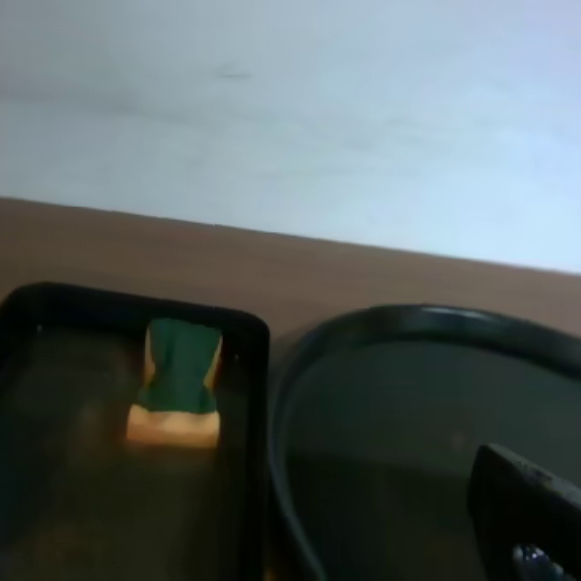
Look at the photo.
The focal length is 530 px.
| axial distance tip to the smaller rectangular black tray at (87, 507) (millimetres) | 126 |
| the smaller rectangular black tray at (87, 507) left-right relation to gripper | left |
